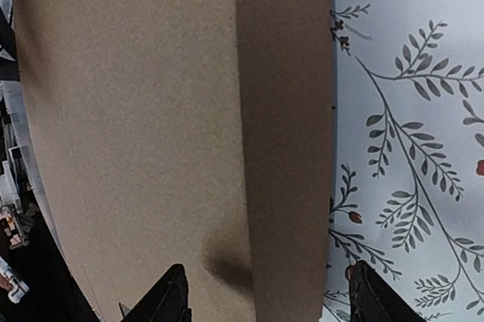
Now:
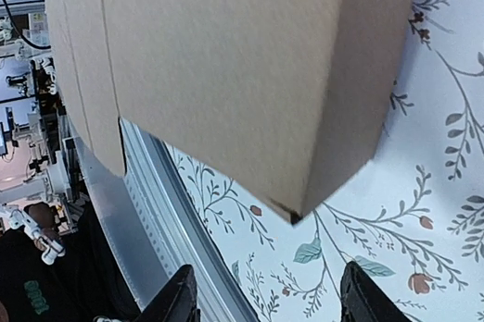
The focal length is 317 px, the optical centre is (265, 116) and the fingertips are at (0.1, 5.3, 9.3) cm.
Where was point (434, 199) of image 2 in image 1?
[360, 195]
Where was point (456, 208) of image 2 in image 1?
[382, 203]
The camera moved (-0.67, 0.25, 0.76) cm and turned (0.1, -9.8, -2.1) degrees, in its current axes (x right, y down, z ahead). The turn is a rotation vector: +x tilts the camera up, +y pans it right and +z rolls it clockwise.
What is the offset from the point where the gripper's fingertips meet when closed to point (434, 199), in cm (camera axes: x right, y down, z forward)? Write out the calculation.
Match in image 1: (360, 195)
Lens distortion: too large to triangulate
Estimated depth: about 10.8 cm
Right of the camera: about 6.6 cm
Down from the camera: about 3.2 cm
Offset = (right, down, depth) - fingertips = (6.6, 3.2, 10.8) - (0.1, 5.3, 9.3) = (6.5, -2.1, 1.5) cm
Between the fingers? no
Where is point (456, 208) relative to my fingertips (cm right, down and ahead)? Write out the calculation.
Match in image 1: (382, 203)
Lens distortion: too large to triangulate
Estimated depth: about 10.1 cm
Right of the camera: about 7.2 cm
Down from the camera: about 3.5 cm
Offset = (right, down, depth) - fingertips = (7.2, 3.5, 10.1) - (0.1, 5.3, 9.3) = (7.1, -1.8, 0.8) cm
Between the fingers? no
